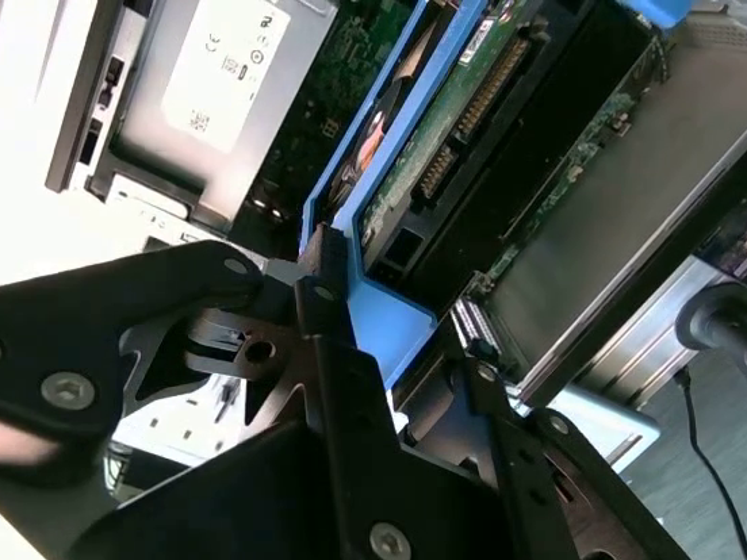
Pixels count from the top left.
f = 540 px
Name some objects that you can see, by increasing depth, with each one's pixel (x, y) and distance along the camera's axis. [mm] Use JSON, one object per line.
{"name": "green circuit board", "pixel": [490, 54], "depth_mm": 121}
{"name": "blue plastic bracket", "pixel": [387, 325], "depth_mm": 136}
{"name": "green circuit board", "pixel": [363, 34], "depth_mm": 397}
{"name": "green circuit board", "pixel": [612, 121], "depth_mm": 435}

